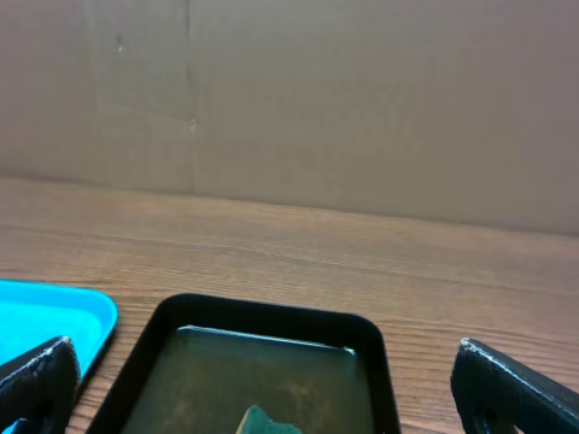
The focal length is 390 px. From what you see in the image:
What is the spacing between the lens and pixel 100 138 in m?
0.607

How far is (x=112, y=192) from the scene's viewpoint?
0.626 m

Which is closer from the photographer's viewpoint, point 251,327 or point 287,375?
point 287,375

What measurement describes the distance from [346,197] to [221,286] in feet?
0.934

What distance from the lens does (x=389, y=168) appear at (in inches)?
23.86

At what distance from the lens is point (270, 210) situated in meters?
0.617

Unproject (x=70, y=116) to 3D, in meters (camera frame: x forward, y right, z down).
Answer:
(0.592, -0.346, -0.159)

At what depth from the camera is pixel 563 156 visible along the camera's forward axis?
58.4 cm

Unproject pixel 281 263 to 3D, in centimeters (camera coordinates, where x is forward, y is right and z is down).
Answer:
(48.0, -1.0, 5.7)

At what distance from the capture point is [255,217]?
0.589m

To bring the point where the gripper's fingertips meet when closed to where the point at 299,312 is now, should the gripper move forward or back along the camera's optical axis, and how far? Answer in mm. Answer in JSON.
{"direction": "forward", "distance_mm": 244}

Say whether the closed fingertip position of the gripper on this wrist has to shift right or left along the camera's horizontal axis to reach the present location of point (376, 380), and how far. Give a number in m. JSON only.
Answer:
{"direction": "right", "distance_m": 0.072}

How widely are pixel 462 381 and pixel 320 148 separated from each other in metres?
0.523

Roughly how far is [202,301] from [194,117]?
1.109ft

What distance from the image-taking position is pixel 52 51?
0.547 meters

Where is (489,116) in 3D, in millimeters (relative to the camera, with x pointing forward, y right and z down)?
(563, 277, -141)

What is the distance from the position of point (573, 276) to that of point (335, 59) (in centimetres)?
41.5

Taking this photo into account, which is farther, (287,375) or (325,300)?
(325,300)

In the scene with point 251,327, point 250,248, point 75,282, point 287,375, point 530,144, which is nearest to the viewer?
point 287,375

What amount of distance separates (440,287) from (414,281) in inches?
1.17

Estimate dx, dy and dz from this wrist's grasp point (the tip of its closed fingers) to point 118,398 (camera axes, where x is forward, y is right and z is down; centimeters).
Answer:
(16.0, -10.8, 8.8)

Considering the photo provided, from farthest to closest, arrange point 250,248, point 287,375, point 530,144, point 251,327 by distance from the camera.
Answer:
point 530,144, point 250,248, point 251,327, point 287,375

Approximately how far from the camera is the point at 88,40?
21.13 inches

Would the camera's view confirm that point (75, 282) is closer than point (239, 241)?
Yes

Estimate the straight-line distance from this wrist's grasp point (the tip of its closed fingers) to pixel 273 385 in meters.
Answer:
0.236

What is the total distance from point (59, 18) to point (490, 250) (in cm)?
68.8

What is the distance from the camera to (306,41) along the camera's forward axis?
52.8 centimetres
